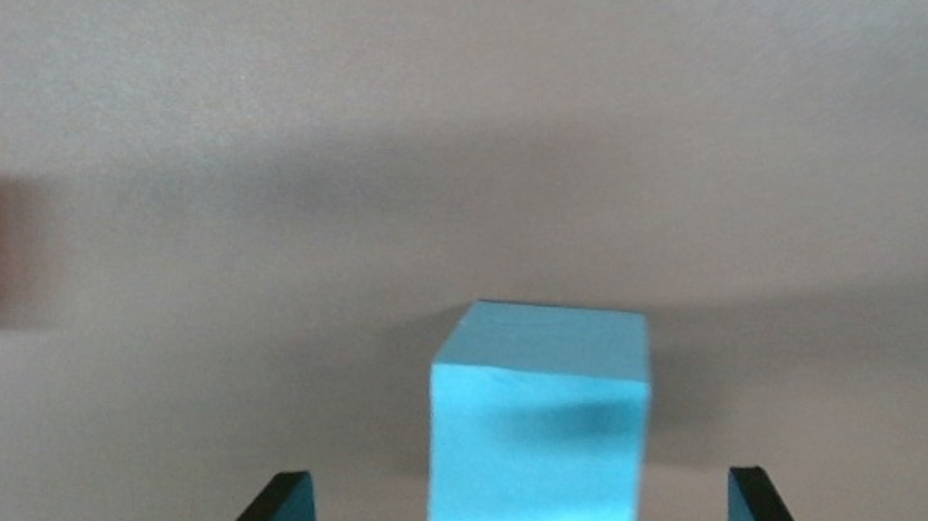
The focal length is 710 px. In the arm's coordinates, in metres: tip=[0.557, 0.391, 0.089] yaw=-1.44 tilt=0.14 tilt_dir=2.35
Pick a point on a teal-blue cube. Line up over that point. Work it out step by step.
Teal-blue cube: pixel (538, 387)
Spot straight below the gripper: (544, 407)
Offset right in the picture ≈ -0.001 m
Offset up in the picture ≈ 0.005 m
Picture right, in the arm's axes = (cos(yaw), sin(yaw)) = (cos(-1.44), sin(-1.44)) = (0.130, -0.991)
Picture up, in the arm's axes = (-sin(yaw), cos(yaw)) = (0.991, 0.130)
Move = offset right * picture right + offset up * picture up = -0.001 * (0.130, -0.991) + 0.005 * (0.991, 0.130) = (0.005, 0.002) m
Target = tip + move = (0.557, 0.391) + (0.005, 0.002) = (0.562, 0.393) m
Distance to move = sqrt(0.005^2 + 0.002^2) = 0.005 m
Lined up already (within 0.02 m)? 0.005 < 0.02, so yes
